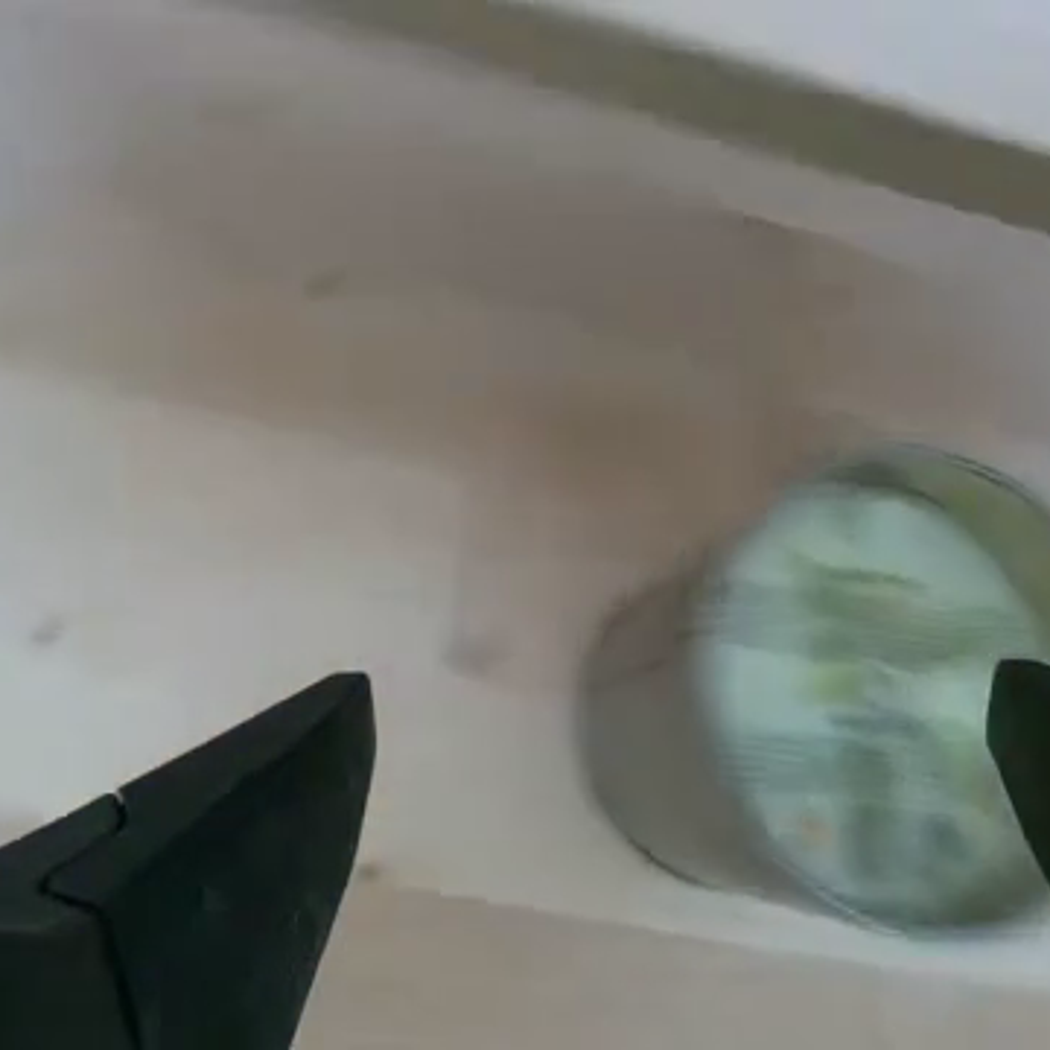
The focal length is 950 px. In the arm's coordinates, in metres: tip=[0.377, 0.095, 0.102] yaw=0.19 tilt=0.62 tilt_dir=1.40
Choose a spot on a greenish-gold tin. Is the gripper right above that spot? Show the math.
Greenish-gold tin: at (873, 686)
Spot straight below the gripper: (514, 727)
Gap right in the picture ≈ 0.050 m
Gap up in the picture ≈ 0.005 m
Picture right, in the arm's axes = (cos(yaw), sin(yaw)) = (cos(0.19), sin(0.19)) = (0.982, 0.189)
Picture up, in the arm's axes = (-sin(yaw), cos(yaw)) = (-0.189, 0.982)
Move = gap right * picture right + gap up * picture up = 0.050 * (0.982, 0.189) + 0.005 * (-0.189, 0.982) = (0.048, 0.014) m
Goal = tip + move = (0.377, 0.095) + (0.048, 0.014) = (0.425, 0.109) m
Length of the move = sqrt(0.048^2 + 0.014^2) = 0.050 m
Lined up (within 0.02 m)? 0.050 >= 0.02, so no
